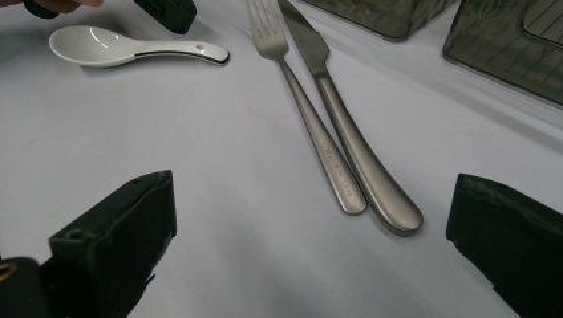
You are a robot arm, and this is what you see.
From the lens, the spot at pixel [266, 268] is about 0.126 m away.
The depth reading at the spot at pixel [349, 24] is 0.226 m.
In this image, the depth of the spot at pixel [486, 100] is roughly 0.168 m.
